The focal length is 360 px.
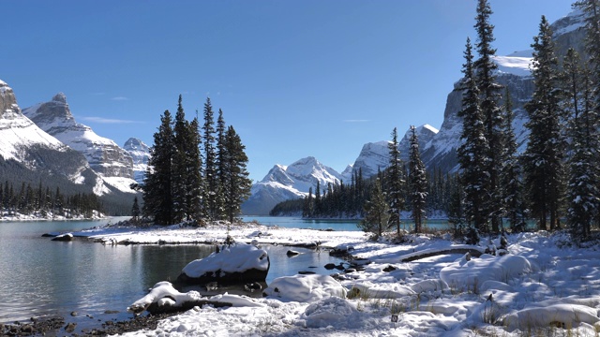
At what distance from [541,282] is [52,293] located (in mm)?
19137

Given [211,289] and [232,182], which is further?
[232,182]

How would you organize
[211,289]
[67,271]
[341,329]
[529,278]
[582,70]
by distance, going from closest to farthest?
[341,329], [529,278], [211,289], [67,271], [582,70]

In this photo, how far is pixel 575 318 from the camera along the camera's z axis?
7.73 metres

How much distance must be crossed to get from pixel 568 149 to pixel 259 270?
83.8 ft

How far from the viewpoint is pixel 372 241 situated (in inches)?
1388

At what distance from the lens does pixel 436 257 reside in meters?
20.9

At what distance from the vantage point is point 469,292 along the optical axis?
1164 cm

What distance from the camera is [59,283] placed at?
1702 centimetres

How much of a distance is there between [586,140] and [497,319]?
19920 mm

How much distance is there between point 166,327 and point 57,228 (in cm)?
7783

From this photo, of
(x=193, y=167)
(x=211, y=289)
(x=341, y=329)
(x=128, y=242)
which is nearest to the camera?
(x=341, y=329)

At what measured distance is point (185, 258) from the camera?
25.6 metres

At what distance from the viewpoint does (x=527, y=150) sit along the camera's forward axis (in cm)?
3183

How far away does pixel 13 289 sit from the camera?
15.5 meters

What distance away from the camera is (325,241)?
37.9 metres

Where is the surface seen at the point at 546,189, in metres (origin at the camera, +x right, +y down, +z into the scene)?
(20.62, 1.77, 29.80)

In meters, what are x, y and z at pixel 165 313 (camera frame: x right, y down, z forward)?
(-4.47, 4.82, 11.83)

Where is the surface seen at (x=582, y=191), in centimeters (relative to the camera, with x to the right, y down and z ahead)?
(1697, 138, 2136)

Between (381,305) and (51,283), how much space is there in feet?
51.5

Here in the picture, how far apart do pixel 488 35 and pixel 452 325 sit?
1164 inches

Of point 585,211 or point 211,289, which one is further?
point 585,211

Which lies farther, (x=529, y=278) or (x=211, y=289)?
(x=211, y=289)
